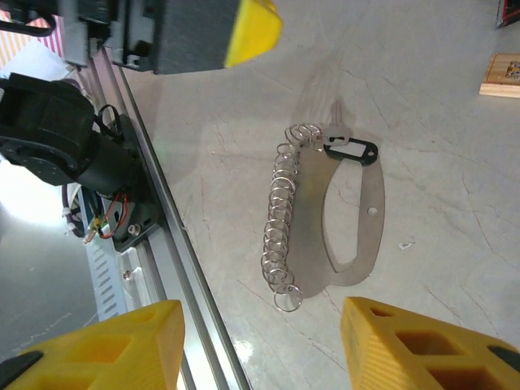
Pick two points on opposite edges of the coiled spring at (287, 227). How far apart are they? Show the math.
Real size ≈ 17.5 cm
Edges: (277, 307), (301, 124)
Size in the image = √((301 − 277)² + (307 − 124)²) = 185 px
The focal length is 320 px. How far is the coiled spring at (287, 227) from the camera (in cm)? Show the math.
Distance = focal length × real size / size in the image = 320 × 17.5 / 185 = 30.3 cm
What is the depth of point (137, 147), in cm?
41.3
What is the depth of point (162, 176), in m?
0.384
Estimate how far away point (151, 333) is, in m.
0.071
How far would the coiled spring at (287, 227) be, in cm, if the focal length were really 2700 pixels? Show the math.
Distance = focal length × real size / size in the image = 2700 × 17.5 / 185 = 255.4 cm
